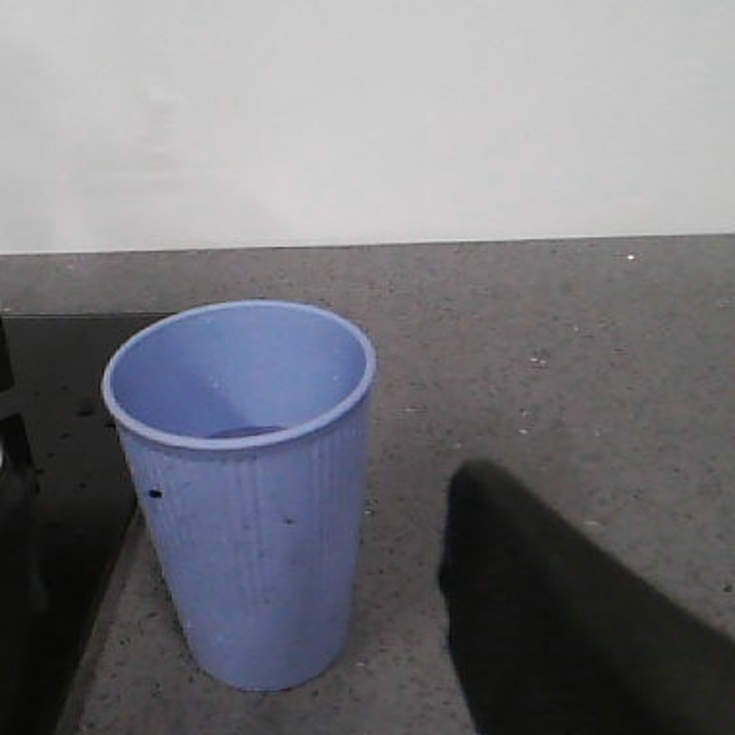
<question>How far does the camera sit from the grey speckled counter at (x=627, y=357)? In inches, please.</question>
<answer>18.3 inches</answer>
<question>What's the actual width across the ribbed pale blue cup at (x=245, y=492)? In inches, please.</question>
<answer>2.7 inches</answer>
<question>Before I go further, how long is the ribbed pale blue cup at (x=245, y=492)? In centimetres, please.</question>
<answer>12.2 centimetres</answer>
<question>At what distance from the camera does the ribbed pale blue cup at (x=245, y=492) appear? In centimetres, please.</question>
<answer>25.8 centimetres</answer>
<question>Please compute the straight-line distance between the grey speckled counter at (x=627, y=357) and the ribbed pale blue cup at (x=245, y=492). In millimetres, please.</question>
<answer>279 millimetres</answer>
